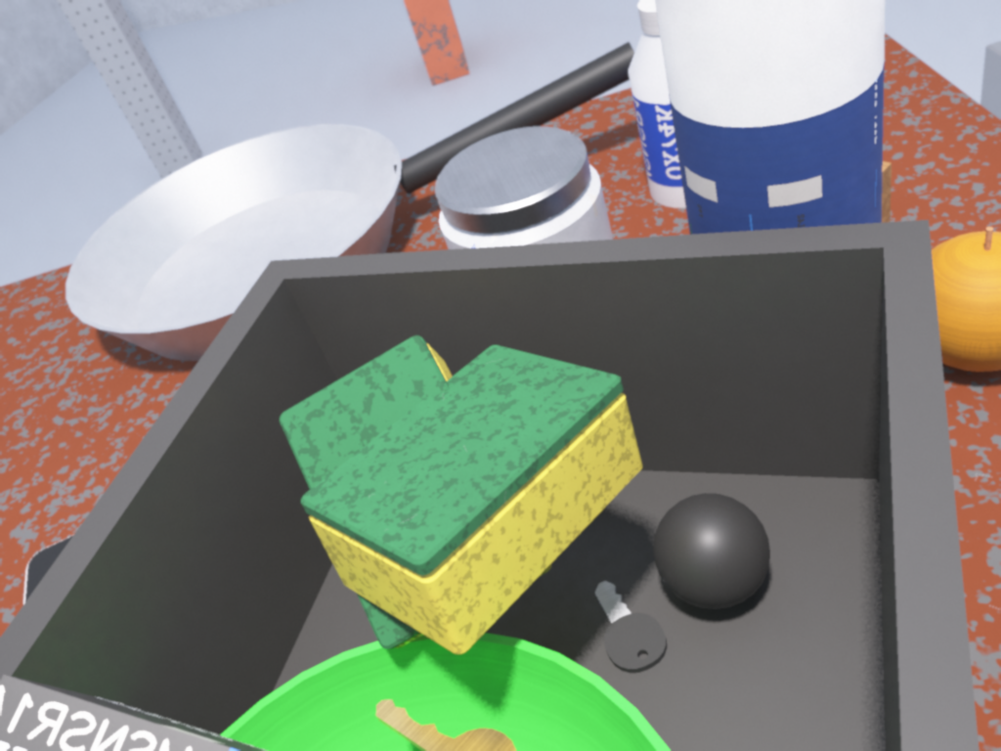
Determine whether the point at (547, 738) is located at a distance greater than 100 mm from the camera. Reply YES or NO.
YES
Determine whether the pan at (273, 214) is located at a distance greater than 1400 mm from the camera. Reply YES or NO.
NO
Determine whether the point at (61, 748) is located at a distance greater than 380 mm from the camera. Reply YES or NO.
NO
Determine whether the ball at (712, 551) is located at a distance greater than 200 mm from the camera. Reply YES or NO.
YES
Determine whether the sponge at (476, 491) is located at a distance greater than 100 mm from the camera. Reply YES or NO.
YES
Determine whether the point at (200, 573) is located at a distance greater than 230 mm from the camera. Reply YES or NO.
YES
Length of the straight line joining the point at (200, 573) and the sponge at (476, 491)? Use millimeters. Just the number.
132
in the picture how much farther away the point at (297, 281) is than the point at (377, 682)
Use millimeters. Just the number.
70
